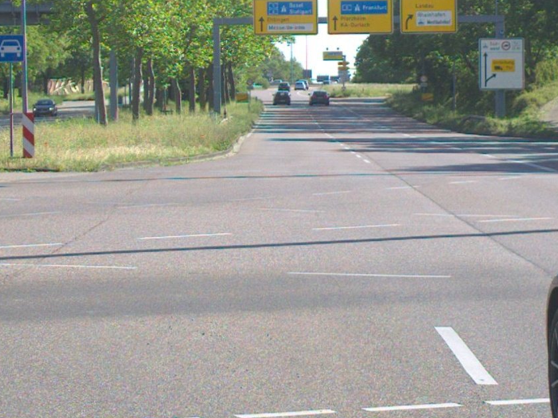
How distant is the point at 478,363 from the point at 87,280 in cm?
657

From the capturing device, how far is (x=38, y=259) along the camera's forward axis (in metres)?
22.1

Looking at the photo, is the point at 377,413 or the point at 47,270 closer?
the point at 377,413

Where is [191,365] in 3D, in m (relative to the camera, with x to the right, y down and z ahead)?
(-0.52, 0.92, 13.45)

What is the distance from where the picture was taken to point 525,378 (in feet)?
42.7

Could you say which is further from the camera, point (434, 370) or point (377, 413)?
point (434, 370)

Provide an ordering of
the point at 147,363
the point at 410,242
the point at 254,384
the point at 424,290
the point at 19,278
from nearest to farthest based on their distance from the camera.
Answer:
the point at 254,384, the point at 147,363, the point at 424,290, the point at 19,278, the point at 410,242

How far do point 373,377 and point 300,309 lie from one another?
4086 millimetres

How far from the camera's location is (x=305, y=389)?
1249 cm

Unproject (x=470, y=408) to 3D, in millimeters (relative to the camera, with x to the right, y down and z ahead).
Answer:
(991, 1024, 11814)

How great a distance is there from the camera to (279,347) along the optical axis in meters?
14.4

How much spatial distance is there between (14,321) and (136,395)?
3.97 meters

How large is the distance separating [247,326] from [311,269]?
16.6 feet

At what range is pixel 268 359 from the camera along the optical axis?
1389cm

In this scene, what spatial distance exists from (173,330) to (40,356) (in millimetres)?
1815

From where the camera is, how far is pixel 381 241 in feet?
82.2

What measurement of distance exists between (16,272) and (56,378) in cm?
777

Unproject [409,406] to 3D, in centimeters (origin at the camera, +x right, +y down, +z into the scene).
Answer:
(68, 102, 1185)

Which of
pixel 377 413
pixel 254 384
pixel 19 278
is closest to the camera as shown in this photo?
pixel 377 413

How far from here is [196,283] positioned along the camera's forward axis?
1913cm

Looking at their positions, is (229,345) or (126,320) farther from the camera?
(126,320)

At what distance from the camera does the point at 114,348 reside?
46.9 ft

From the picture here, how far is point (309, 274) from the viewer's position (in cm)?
2033
